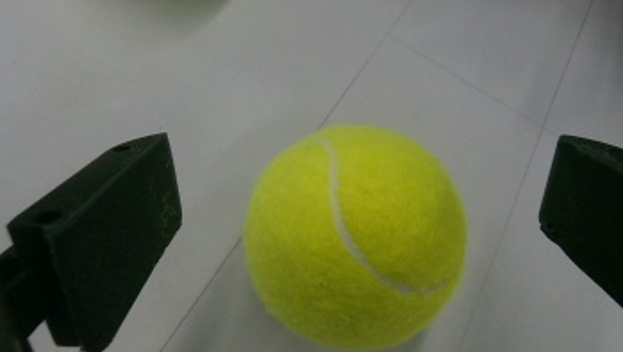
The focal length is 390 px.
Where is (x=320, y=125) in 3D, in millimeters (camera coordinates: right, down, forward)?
(4, -22, 173)

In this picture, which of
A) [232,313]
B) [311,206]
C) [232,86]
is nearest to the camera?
[311,206]

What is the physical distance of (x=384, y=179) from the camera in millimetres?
95

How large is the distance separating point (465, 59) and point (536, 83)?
0.137ft

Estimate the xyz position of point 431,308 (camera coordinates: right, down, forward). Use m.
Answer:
(0.031, 0.034, 0.098)

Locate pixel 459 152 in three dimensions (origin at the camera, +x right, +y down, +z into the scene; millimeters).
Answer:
(69, -11, 178)

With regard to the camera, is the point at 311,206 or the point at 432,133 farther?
the point at 432,133

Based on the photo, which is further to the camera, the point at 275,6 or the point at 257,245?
the point at 275,6

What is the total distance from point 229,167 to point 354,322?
0.089m

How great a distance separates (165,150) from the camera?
3.50 inches

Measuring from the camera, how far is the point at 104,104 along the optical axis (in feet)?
0.534

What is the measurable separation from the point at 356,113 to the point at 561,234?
0.110 meters

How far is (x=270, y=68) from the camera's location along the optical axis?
0.182 m

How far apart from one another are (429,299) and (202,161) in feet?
0.339

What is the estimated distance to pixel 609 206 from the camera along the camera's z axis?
72 mm

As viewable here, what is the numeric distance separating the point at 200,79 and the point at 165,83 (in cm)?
1.5

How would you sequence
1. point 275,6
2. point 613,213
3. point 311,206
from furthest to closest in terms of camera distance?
point 275,6 > point 311,206 > point 613,213

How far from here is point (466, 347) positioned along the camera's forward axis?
142 mm

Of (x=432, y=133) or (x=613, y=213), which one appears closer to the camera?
(x=613, y=213)

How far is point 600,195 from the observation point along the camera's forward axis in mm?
74

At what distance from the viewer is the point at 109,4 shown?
0.601ft

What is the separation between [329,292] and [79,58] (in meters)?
0.150

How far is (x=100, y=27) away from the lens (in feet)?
0.582
